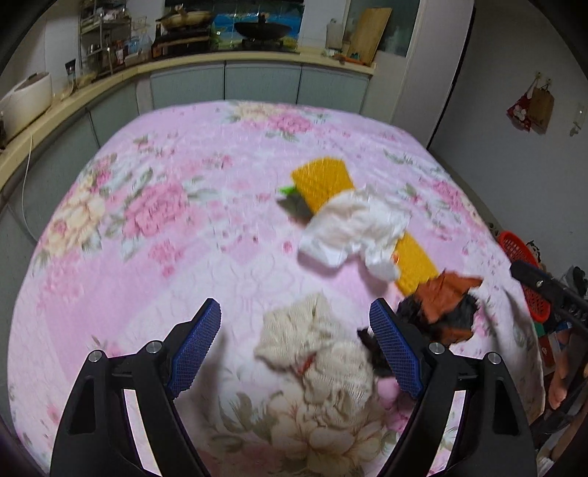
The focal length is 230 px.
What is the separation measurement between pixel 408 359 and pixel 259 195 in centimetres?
20.5

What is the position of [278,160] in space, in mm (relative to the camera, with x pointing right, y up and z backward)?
(-19, 108, -280)

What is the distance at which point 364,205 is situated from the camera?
0.610 feet

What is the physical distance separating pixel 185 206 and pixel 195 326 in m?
0.16

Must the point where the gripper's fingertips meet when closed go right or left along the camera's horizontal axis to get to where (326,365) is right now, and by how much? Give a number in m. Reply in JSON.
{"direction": "right", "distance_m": 0.020}

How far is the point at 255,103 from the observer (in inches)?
15.68

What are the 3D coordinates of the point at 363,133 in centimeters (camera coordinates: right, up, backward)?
(13.4, 21.2, -38.1)

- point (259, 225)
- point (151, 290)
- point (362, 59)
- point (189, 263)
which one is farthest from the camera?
point (362, 59)

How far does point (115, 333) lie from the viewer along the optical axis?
0.399ft

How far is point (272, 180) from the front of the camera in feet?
0.83

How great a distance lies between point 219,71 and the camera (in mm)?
762

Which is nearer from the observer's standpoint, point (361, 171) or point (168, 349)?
point (168, 349)

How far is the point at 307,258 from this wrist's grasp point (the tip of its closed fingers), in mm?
66

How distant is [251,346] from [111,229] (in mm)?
185

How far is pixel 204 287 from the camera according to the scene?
16.1 centimetres

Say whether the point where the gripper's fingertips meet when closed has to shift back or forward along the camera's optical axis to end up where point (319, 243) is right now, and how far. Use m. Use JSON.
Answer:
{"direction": "forward", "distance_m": 0.052}

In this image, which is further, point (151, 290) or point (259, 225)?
point (259, 225)

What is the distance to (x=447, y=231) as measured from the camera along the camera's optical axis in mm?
242

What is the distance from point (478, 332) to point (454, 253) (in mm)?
100

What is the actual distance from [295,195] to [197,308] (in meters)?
0.14

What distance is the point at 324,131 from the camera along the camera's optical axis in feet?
1.16

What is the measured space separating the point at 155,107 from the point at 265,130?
907 mm

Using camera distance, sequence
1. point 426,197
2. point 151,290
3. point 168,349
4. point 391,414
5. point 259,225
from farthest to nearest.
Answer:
point 426,197, point 259,225, point 151,290, point 391,414, point 168,349

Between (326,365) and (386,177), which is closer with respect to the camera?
(326,365)

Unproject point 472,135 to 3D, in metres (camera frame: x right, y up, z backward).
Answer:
(1.716, 1.036, -1.470)

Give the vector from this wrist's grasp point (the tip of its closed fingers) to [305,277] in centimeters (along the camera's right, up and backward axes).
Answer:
(1.0, 0.8, -5.0)

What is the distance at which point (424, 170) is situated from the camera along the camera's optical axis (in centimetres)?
33.4
